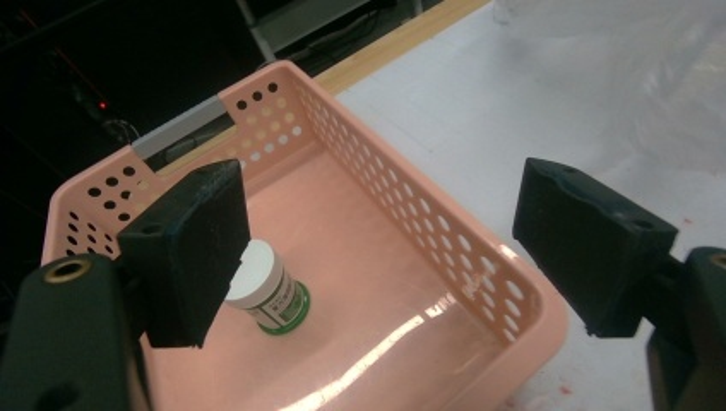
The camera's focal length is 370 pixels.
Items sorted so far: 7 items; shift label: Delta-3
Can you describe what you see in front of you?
A pink basket with holes in its sides sits on a pale surface, and a small container with a white lid and a green base stands inside it. My two dark gripper fingers are open at either side of the view. The background at the upper left is dark, with a small red light, and some clear plastic lies at the upper right.
I want to know how far the green label located at 266,286 is from the camera. No need to be exact.
20 centimetres
How far is it from point 387,187 over to the green label located at 266,286? No need to be exact.
9 centimetres
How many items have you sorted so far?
7 items
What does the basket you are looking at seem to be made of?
Plastic
